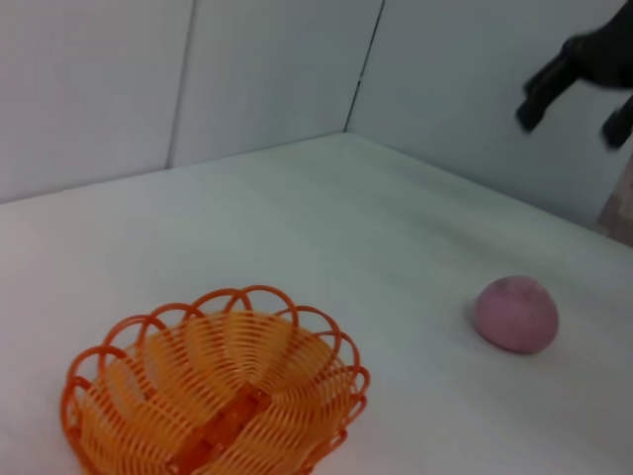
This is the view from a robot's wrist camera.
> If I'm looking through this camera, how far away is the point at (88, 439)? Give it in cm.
Estimated at 27.2 cm.
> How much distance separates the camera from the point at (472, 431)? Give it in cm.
That's 36.4 cm.
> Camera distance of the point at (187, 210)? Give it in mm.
I'd say 533 mm.
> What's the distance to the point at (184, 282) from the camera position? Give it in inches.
Its depth is about 16.9 in.
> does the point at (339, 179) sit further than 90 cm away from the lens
no
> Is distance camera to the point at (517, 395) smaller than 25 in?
yes
